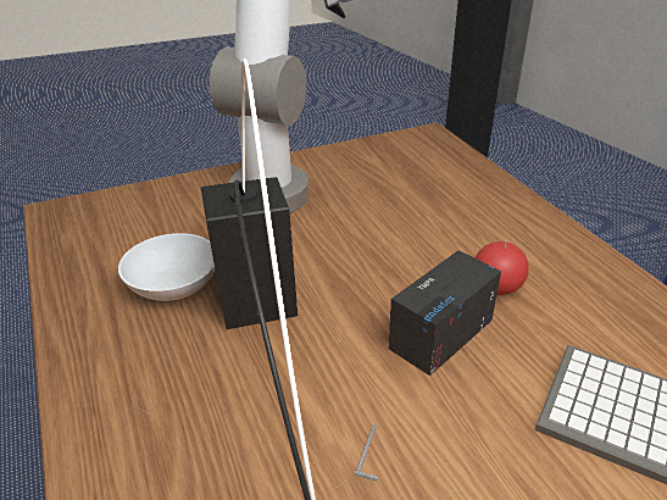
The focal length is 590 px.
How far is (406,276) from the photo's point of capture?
2.606 feet

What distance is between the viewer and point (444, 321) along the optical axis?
0.612m

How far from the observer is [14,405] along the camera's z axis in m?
1.822

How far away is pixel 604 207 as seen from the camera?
266.6 cm

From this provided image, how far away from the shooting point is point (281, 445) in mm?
580

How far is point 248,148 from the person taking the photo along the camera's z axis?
0.886 meters

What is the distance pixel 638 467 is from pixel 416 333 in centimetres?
25.1

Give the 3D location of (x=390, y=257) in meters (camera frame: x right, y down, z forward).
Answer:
(0.082, 0.012, 0.829)

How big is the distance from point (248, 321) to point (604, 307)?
0.451m

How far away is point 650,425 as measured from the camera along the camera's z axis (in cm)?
56.3

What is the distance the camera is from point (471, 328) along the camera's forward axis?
2.222 feet

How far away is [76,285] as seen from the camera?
794 mm

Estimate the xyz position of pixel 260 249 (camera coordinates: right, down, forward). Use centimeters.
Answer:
(-8.1, 0.0, 66.1)

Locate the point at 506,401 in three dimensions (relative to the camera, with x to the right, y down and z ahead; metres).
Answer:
(0.186, 0.163, 0.614)

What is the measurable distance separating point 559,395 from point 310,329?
294 mm
